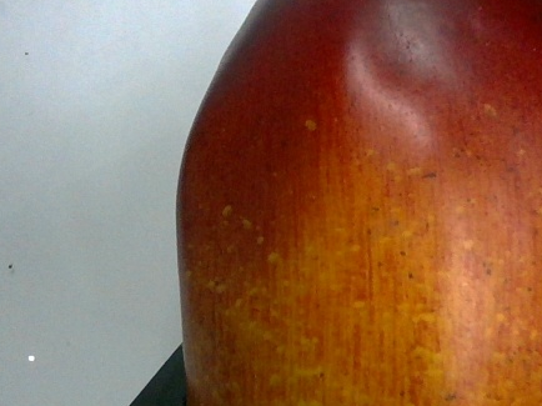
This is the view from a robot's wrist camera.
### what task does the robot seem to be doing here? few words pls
Approaching or picking up an object

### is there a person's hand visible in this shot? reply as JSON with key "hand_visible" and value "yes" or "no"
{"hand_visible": "no"}

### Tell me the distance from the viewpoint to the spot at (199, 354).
I'd say 6.7 centimeters.

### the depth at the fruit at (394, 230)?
5.6 centimeters or so.

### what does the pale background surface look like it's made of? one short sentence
It's a smooth, plain whitish surface, but the material isn't clear.

